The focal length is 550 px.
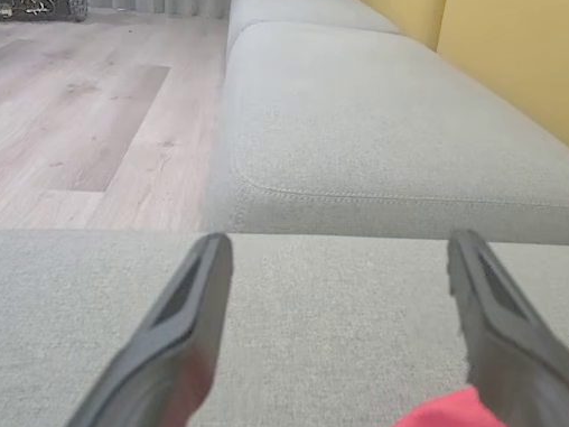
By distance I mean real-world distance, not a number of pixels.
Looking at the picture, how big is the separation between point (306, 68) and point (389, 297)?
713mm

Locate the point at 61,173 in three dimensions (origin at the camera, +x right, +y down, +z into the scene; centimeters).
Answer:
(-54.7, -10.1, 139.8)

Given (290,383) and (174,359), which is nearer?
(174,359)

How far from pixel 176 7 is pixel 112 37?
986 mm

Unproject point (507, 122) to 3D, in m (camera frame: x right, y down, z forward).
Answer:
(0.364, -0.148, 0.856)

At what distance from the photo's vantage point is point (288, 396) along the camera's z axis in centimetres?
29.8

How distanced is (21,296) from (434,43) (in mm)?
1544

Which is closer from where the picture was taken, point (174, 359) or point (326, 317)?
point (174, 359)

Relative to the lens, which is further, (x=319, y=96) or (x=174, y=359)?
(x=319, y=96)

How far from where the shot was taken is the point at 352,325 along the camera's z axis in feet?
1.158

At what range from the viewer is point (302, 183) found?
2.119 feet

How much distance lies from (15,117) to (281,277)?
156.6 centimetres

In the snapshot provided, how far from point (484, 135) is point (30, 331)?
0.645 meters

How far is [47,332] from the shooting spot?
1.127ft

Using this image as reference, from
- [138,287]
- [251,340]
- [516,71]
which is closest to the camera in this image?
[251,340]

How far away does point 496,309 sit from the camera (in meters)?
0.080

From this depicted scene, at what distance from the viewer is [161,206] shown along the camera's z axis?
128.5 centimetres

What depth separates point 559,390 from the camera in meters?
0.067

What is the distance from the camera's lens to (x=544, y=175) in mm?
700

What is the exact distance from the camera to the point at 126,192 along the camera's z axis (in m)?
1.329

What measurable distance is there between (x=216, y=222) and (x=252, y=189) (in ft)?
0.214

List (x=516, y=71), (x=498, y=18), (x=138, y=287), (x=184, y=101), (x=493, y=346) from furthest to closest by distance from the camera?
(x=184, y=101) > (x=498, y=18) > (x=516, y=71) > (x=138, y=287) > (x=493, y=346)

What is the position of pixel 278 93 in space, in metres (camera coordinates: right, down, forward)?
(-0.008, -0.196, 0.893)
